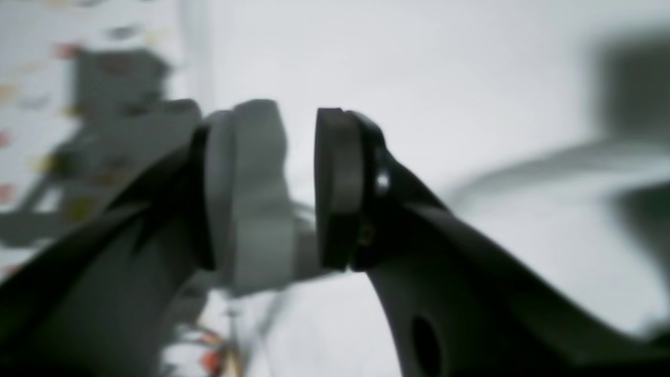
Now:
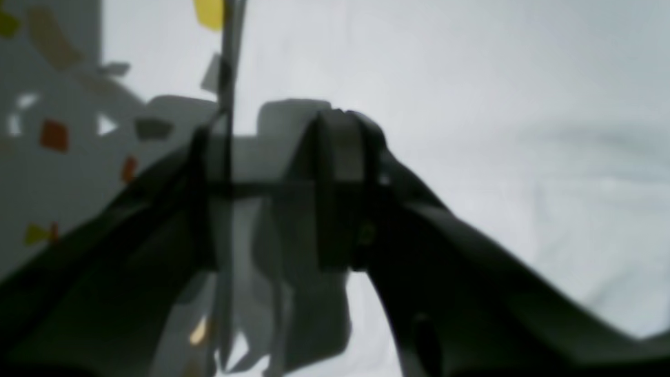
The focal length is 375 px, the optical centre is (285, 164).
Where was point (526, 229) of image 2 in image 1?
[402, 59]
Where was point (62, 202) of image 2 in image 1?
[83, 96]
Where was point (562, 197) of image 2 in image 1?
[429, 29]
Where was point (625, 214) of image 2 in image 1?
[493, 32]
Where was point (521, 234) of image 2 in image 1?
[398, 63]
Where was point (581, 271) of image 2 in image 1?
[462, 83]
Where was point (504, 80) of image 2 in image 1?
out of view
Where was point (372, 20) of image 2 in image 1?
out of view
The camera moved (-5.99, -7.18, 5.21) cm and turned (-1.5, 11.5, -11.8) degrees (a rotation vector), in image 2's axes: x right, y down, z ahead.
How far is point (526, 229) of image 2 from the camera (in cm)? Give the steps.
In image 1: (402, 59)
Lens distortion: small
Corrected for the turn = (402, 59) rotated by (1.5, -11.5, 11.8) degrees = (343, 71)
Parallax in x = 343 − 526 = -183 px
Pixels from centre = 343 − 285 = 58 px
Depth = (focal length × move right − pixels from centre × move ahead) ÷ parallax = (375 × (-5.99) − 58 × 5.21) ÷ (-183) = (-2246.25 − 302.18) ÷ (-183) = -2548.43 ÷ (-183) = 13.9 cm
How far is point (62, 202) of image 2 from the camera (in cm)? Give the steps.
In image 1: (83, 96)
Lens distortion: small
Corrected for the turn = (83, 96) rotated by (1.5, -11.5, 11.8) degrees = (-6, 21)
Parallax in y = 21 − 202 = -181 px
Pixels from centre = 21 − 164 = -143 px
Depth = (focal length × move down − pixels from centre × move ahead) ÷ parallax = (375 × (-7.18) − (-143) × 5.21) ÷ (-181) = (-2692.5 − (-745.03)) ÷ (-181) = -1947.47 ÷ (-181) = 10.8 cm
